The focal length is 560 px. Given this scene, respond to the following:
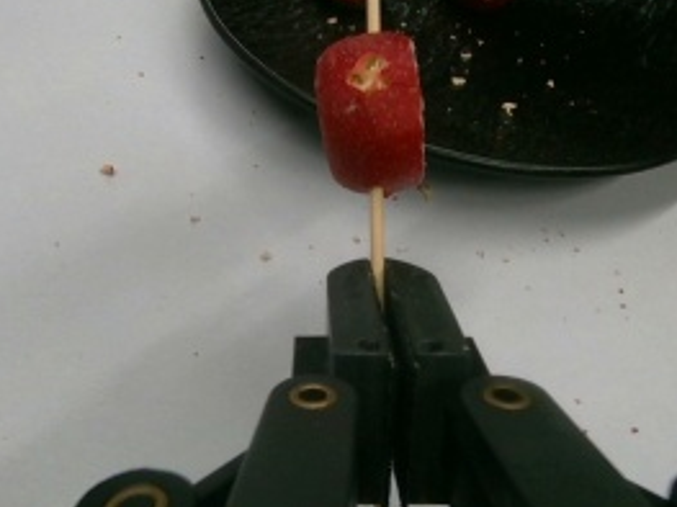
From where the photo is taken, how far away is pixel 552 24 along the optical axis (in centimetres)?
23.5

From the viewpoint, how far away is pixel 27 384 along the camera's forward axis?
125mm

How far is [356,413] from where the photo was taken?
6.7cm

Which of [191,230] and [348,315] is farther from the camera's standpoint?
[191,230]

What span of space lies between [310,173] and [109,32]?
0.100m

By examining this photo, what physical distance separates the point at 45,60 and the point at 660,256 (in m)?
0.214

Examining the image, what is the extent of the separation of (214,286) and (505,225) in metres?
0.090

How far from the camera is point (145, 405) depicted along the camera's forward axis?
126mm

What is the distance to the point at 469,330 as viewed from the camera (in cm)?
15.0

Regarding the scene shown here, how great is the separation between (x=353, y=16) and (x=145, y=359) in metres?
0.152

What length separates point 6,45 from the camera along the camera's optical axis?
0.641 ft

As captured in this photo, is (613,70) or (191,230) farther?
(613,70)

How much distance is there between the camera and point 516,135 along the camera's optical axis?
0.178 meters

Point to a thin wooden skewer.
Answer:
[377,230]

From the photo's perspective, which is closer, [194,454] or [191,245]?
[194,454]

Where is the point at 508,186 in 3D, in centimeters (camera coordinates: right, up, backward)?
(5.5, 2.2, -18.5)

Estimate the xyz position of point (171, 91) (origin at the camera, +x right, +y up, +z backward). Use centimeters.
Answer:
(-5.7, 5.6, -19.2)

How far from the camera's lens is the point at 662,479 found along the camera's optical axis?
0.131 metres
